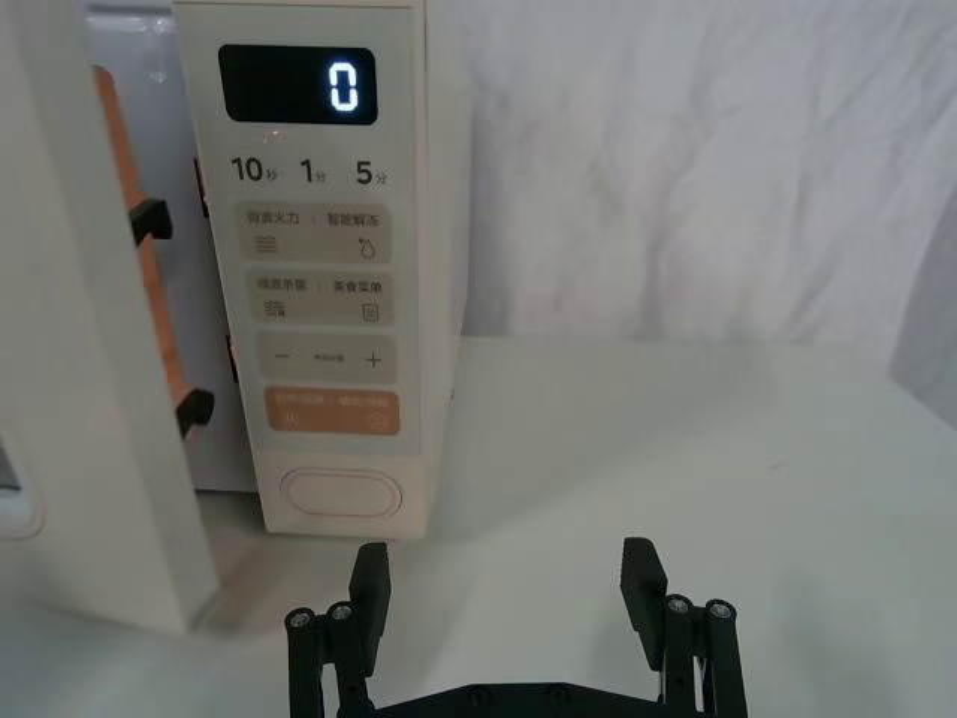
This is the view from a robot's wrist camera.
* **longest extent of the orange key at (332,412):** 59 mm
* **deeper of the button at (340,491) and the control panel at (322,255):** the button
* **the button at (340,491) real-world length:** 58 mm
